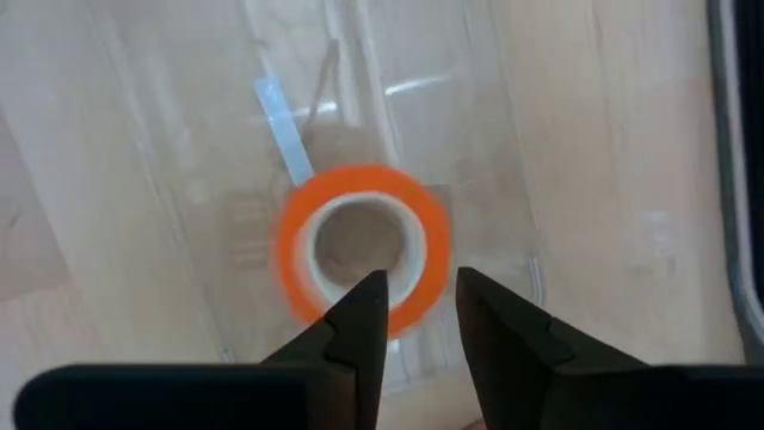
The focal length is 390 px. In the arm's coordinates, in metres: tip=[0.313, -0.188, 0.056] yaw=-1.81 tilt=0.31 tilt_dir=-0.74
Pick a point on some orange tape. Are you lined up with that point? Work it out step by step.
Orange tape: at (361, 246)
Going straight down, the gripper lands at: (387, 248)
Error right in the picture ≈ -0.012 m
Error up in the picture ≈ 0.001 m
Picture right, in the arm's axes = (cos(yaw), sin(yaw)) = (cos(-1.81), sin(-1.81)) = (-0.237, -0.972)
Picture up, in the arm's axes = (-sin(yaw), cos(yaw)) = (0.972, -0.237)
Move = error right × picture right + error up × picture up = -0.012 × (-0.237, -0.972) + 0.001 × (0.972, -0.237) = (0.004, 0.011) m
Goal = tip + move = (0.313, -0.188) + (0.004, 0.011) = (0.317, -0.177) m
Distance to move = √(0.004² + 0.011²) = 0.012 m
Lined up (within 0.02 m)? 0.012 < 0.02, so yes
